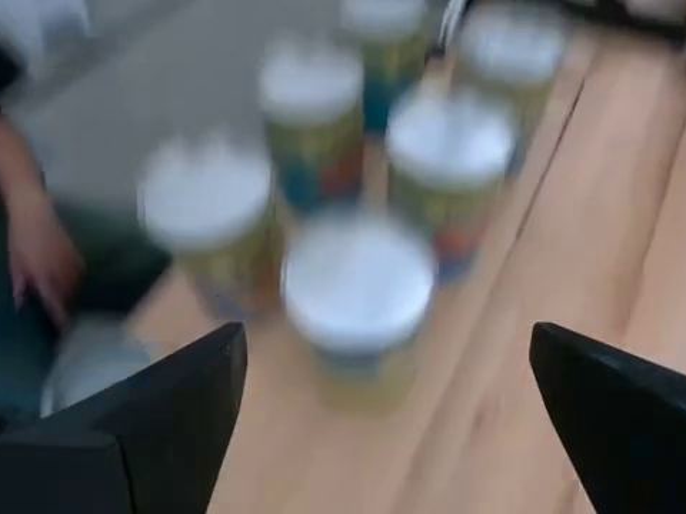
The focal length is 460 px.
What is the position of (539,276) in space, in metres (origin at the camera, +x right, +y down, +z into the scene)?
(0.198, 0.019, 0.460)

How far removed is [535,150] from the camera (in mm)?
551

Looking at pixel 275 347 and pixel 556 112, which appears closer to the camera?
pixel 275 347

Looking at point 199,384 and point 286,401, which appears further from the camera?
point 286,401

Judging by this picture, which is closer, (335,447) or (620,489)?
(620,489)

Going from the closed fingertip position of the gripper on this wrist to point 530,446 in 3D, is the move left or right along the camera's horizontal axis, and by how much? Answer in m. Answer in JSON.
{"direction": "right", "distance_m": 0.143}

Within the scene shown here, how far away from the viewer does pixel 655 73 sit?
0.613 metres

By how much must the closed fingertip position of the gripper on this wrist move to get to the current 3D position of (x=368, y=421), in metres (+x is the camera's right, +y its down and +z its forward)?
(0.008, 0.121, 0.284)

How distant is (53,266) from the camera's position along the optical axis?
0.621 metres

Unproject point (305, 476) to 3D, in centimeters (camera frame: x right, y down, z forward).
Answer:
(-3.0, 17.8, 37.4)

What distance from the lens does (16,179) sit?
611 millimetres

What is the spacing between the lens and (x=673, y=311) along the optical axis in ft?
1.421

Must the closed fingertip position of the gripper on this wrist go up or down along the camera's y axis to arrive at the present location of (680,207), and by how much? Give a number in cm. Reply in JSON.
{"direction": "up", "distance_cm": 7.4}

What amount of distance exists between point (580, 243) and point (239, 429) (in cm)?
38.4

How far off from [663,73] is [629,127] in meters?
0.128

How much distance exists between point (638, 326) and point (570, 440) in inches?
16.15

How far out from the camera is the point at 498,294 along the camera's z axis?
1.474ft

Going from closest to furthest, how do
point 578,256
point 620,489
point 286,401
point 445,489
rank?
point 620,489 < point 445,489 < point 286,401 < point 578,256

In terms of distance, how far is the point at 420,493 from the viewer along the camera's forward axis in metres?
0.363

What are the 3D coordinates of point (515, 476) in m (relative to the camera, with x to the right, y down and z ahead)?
(0.139, 0.176, 0.365)

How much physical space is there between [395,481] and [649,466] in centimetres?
33.3

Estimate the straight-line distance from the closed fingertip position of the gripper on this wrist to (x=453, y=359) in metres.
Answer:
0.329

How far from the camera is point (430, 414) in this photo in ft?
1.289

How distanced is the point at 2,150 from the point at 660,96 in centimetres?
86.2

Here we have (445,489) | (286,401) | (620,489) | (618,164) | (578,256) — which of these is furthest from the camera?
(618,164)

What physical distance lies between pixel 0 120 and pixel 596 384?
0.766 meters

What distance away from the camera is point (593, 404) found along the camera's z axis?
83 millimetres
